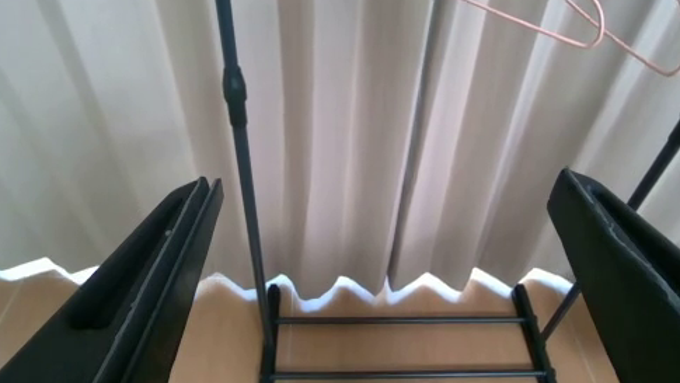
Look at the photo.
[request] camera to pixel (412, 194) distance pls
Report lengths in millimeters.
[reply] 1085 millimeters
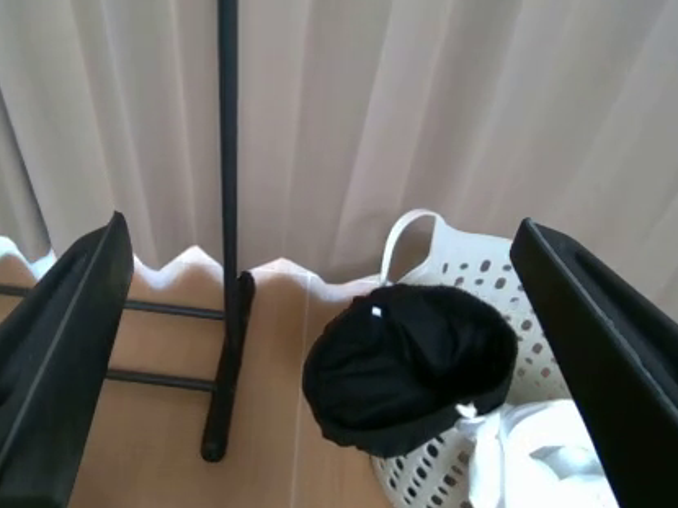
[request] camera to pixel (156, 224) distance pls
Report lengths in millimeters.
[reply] 1026 millimeters
